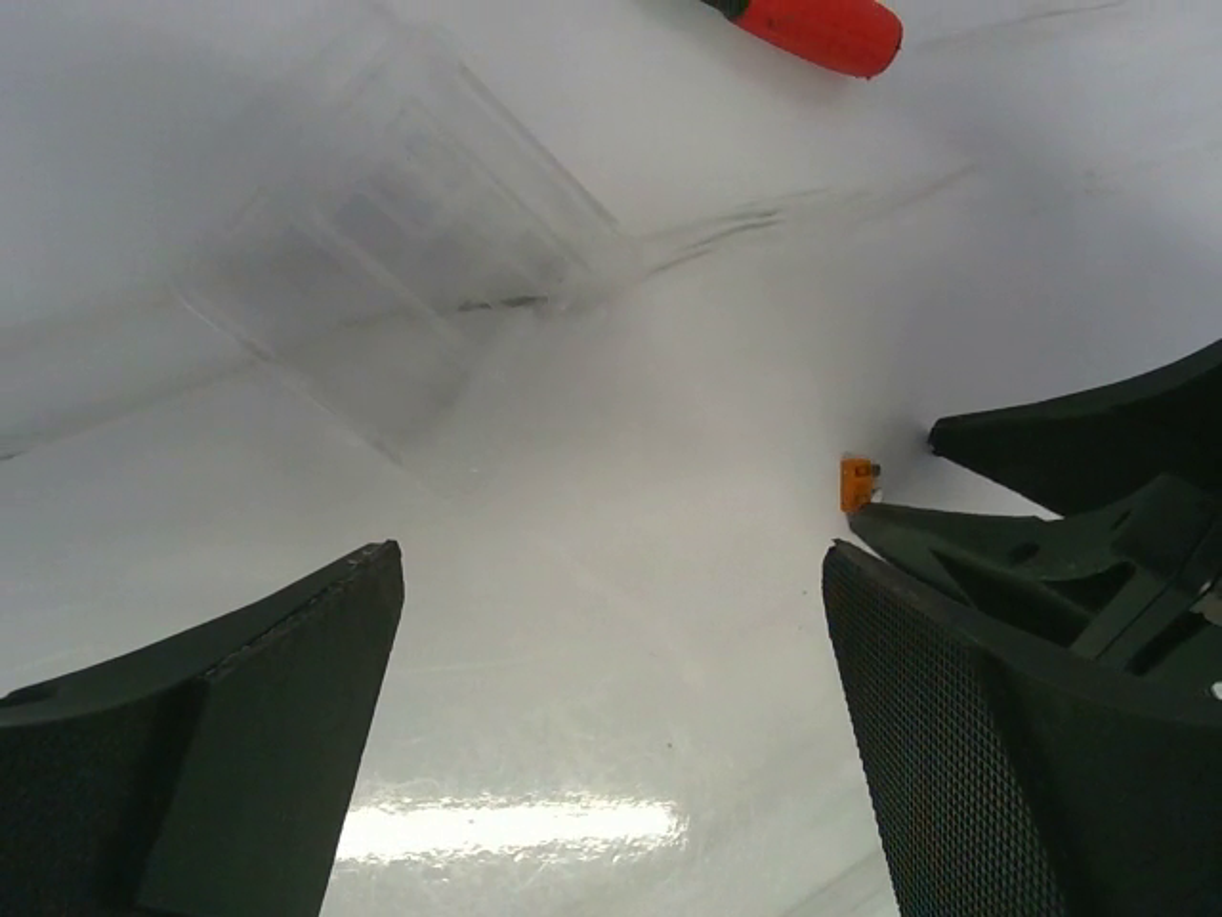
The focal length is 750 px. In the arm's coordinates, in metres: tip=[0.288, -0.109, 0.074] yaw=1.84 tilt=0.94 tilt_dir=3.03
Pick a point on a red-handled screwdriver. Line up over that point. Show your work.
Red-handled screwdriver: pixel (846, 37)
Spot straight below the gripper: (479, 520)
Error right in the picture ≈ 0.114 m
Error up in the picture ≈ 0.151 m
Picture right, in the arm's axes = (cos(yaw), sin(yaw)) = (cos(1.84), sin(1.84)) = (-0.266, 0.964)
Picture up, in the arm's axes = (-sin(yaw), cos(yaw)) = (-0.964, -0.266)
Move = error right · picture right + error up · picture up = 0.114 · (-0.266, 0.964) + 0.151 · (-0.964, -0.266) = (-0.176, 0.070) m
Target = tip + move = (0.288, -0.109) + (-0.176, 0.070) = (0.112, -0.039) m
Distance to move = √((-0.176)² + 0.070²) = 0.189 m
Already lined up (within 0.02 m)? 0.189 ≥ 0.02, so no
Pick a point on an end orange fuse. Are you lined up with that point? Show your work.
End orange fuse: pixel (860, 472)
Spot straight below the gripper: (479, 520)
Error right in the picture ≈ 0.139 m
Error up in the picture ≈ 0.010 m
Picture right, in the arm's axes = (cos(yaw), sin(yaw)) = (cos(1.84), sin(1.84)) = (-0.266, 0.964)
Picture up, in the arm's axes = (-sin(yaw), cos(yaw)) = (-0.964, -0.266)
Move = error right · picture right + error up · picture up = 0.139 · (-0.266, 0.964) + 0.010 · (-0.964, -0.266) = (-0.047, 0.131) m
Target = tip + move = (0.288, -0.109) + (-0.047, 0.131) = (0.241, 0.022) m
Distance to move = √((-0.047)² + 0.131²) = 0.139 m
Lined up (within 0.02 m)? 0.139 ≥ 0.02, so no
